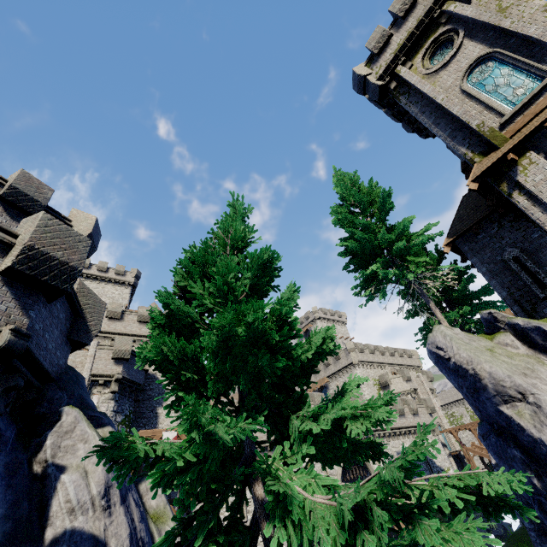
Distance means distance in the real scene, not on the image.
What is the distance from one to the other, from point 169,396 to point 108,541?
3.68 meters

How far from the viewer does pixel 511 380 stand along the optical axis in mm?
7215

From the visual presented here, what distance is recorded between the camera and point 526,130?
10.9 m

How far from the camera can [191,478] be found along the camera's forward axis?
11.2 ft

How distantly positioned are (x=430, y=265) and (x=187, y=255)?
1582 cm

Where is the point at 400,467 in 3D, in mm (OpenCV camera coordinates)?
(1050, 1602, 2264)

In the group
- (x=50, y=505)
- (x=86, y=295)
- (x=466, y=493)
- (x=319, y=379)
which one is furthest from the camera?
(x=319, y=379)

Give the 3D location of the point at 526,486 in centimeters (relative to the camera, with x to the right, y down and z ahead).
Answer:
(211, 178, 228)

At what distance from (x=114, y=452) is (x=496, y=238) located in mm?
17231

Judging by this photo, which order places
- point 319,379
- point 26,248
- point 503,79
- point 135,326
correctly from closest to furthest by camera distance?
point 26,248 < point 503,79 < point 135,326 < point 319,379

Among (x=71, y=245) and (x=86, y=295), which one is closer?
(x=71, y=245)

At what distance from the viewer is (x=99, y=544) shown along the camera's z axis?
16.5ft

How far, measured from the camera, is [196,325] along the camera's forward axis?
5.18 m

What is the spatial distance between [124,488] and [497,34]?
22648 millimetres

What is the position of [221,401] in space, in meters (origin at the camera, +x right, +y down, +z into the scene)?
(-0.85, 2.11, 4.51)

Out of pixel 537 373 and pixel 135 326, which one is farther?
pixel 135 326

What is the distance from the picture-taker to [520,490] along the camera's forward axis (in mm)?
2250

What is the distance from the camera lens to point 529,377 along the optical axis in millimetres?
7312

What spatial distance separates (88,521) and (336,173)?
19569mm

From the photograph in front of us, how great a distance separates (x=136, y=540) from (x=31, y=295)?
6.09 m

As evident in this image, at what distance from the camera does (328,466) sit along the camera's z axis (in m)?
5.27

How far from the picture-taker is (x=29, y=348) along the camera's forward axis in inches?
255

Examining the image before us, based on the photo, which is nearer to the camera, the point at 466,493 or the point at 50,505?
the point at 466,493
